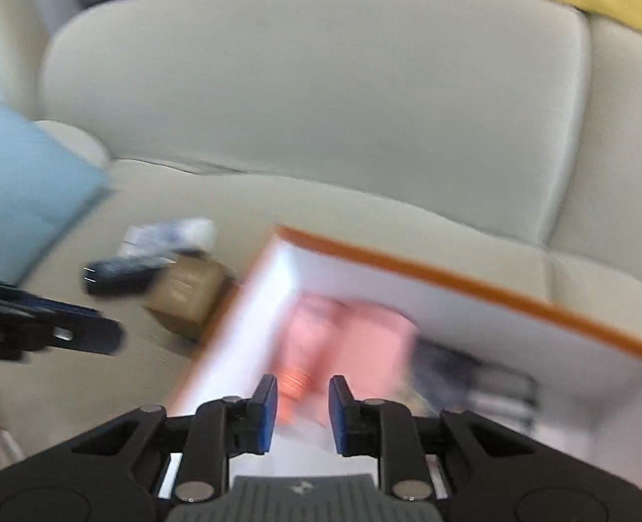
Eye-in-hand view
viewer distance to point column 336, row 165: 0.48 meters
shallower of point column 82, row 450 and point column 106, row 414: point column 82, row 450
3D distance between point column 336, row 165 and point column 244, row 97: 0.15 meters
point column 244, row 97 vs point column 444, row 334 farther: point column 244, row 97
